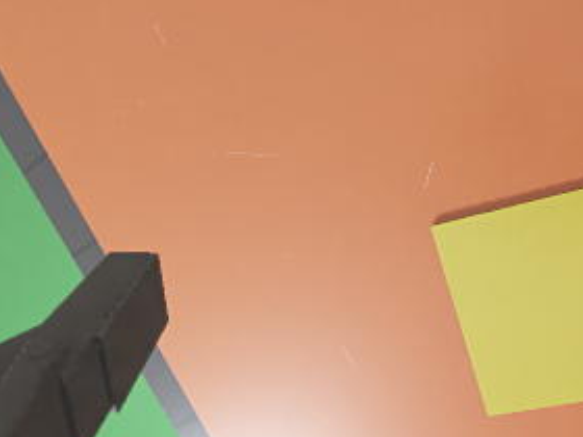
Operator: Q: distance between the tile at pixel (556, 296) and the spot at pixel (579, 246)?
Robot: Approx. 0.02 m
Operator: how far away is the spot at pixel (454, 229) from the camera in this shot
Robot: Approx. 0.24 m
Operator: Straight-line distance, the spot at pixel (436, 402) to the spot at pixel (200, 80)?
Robot: Approx. 0.16 m
Operator: Is the tile at pixel (556, 296) set back farther from the camera than the spot at pixel (175, 82)? Return a boolean.
Robot: False
Operator: What is the distance between the camera and the spot at pixel (436, 402)?
Robot: Approx. 0.27 m
Operator: Who's closer to the camera, the spot at pixel (75, 256) or the spot at pixel (542, 263)?
Robot: The spot at pixel (542, 263)
Operator: Give me the direct distance from the spot at pixel (175, 82) to the spot at pixel (75, 256).
Robot: Approx. 0.10 m
